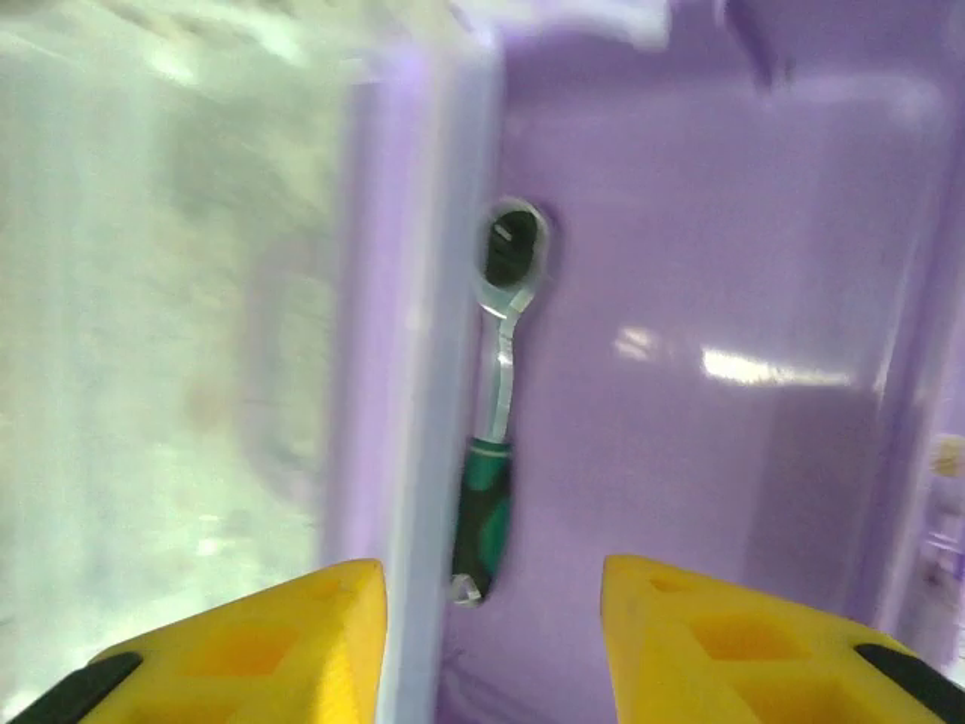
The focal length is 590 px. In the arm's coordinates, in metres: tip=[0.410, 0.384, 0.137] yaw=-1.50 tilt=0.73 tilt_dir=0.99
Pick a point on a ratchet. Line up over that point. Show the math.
Ratchet: pixel (496, 409)
Where the gripper would land: (700, 461)
Offset right in the picture: about -0.072 m
Offset up in the picture: about 0.014 m
Picture right, in the arm's axes = (cos(yaw), sin(yaw)) = (cos(-1.50), sin(-1.50)) = (0.071, -0.997)
Picture up, in the arm's axes = (-sin(yaw), cos(yaw)) = (0.997, 0.071)
Move = offset right * picture right + offset up * picture up = -0.072 * (0.071, -0.997) + 0.014 * (0.997, 0.071) = (0.009, 0.073) m
New position = tip + move = (0.410, 0.384) + (0.009, 0.073) = (0.419, 0.457) m
Length of the move = sqrt(0.009^2 + 0.073^2) = 0.074 m
Lined up already (within 0.02 m)? 0.074 >= 0.02, so no
